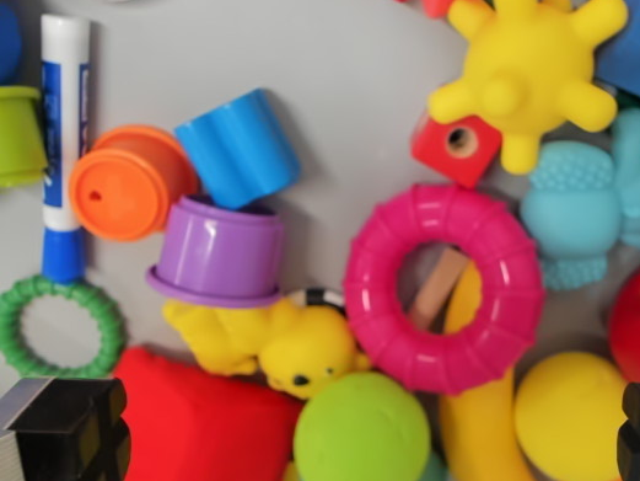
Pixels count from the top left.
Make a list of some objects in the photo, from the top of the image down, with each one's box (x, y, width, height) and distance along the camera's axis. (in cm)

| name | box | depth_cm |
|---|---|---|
| blue and white marker | [42, 15, 48, 269] | 26.1 |
| blue plastic cup | [174, 89, 126, 120] | 26.0 |
| red cube | [412, 114, 89, 74] | 26.9 |
| orange cup | [69, 125, 130, 116] | 26.6 |
| pink ring | [344, 186, 200, 208] | 26.4 |
| purple cup | [146, 196, 138, 113] | 26.0 |
| green ring | [0, 276, 124, 102] | 31.0 |

